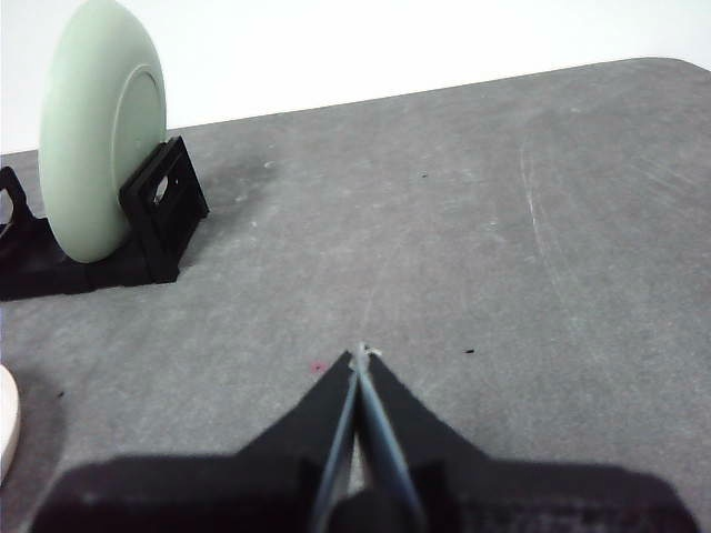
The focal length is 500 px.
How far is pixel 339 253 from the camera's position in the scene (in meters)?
0.392

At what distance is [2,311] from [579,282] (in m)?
0.426

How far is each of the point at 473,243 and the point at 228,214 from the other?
0.237m

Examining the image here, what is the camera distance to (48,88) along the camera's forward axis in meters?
0.293

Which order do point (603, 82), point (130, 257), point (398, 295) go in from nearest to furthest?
point (398, 295)
point (130, 257)
point (603, 82)

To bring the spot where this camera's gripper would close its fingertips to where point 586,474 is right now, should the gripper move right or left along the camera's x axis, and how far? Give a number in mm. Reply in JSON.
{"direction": "right", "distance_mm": 25}

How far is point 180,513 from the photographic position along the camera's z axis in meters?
0.052

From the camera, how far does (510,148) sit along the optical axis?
1.660ft

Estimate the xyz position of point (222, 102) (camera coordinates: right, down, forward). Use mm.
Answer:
(-203, -232, 719)

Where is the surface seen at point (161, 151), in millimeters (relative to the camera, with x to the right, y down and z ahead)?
(-168, -94, 417)

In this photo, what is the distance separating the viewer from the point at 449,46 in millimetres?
684

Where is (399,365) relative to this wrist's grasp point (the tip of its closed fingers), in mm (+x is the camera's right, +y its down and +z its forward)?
(20, 32, 152)

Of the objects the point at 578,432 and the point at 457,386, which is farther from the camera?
the point at 457,386

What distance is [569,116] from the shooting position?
55.3 cm

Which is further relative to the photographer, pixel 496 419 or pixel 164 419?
pixel 164 419

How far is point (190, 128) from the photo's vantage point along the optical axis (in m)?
0.723

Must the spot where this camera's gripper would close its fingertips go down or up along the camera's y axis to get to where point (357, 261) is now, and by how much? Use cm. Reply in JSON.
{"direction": "up", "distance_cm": 2.8}

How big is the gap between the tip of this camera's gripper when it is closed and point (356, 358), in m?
0.003

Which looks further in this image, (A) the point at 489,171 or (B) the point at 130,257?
(A) the point at 489,171

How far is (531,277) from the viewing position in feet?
1.095

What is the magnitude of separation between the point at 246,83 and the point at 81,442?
1.827 ft

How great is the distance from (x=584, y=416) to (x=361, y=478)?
0.110m

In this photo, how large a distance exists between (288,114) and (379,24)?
0.562ft

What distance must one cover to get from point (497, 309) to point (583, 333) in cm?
5.1

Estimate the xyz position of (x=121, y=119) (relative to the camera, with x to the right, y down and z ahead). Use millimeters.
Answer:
(-167, -100, 345)

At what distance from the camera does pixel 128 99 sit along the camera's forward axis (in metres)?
0.351

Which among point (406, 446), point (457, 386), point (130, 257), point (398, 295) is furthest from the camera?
point (130, 257)
